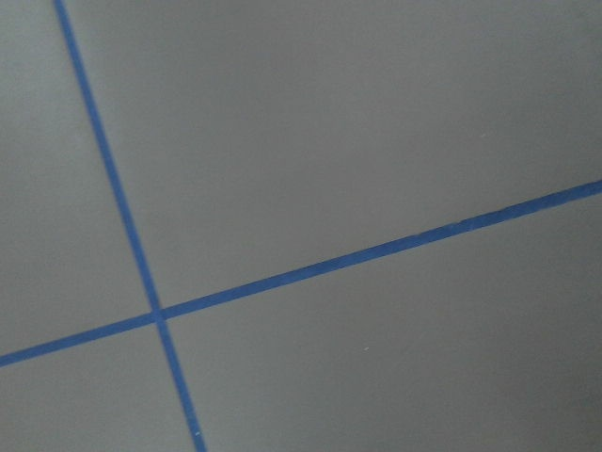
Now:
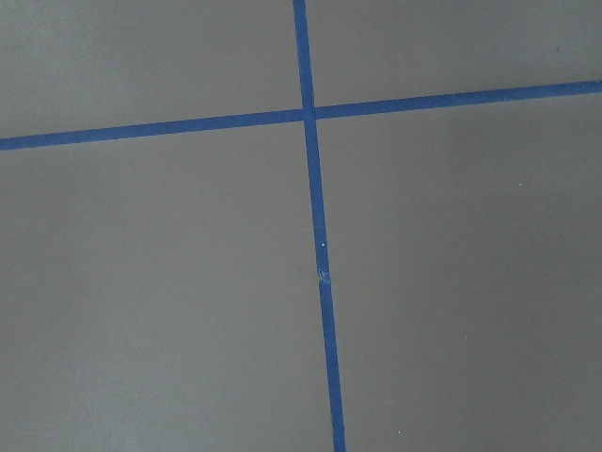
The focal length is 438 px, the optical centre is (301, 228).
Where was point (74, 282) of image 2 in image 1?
out of view
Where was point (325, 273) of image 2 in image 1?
out of view
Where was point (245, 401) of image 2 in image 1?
out of view
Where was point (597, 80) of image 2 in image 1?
[366, 252]
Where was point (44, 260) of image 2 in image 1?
out of view
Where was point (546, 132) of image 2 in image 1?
[327, 313]
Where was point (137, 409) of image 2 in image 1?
out of view
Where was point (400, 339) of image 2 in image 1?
out of view
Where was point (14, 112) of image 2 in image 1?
out of view
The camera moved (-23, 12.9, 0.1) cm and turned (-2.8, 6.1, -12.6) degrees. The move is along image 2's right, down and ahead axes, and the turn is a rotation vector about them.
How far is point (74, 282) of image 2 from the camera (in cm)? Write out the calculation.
In image 1: out of view, so can't triangulate
Depth ≈ 37.4 cm
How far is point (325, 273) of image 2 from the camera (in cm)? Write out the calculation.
In image 1: out of view, so can't triangulate
Depth ≈ 36.7 cm
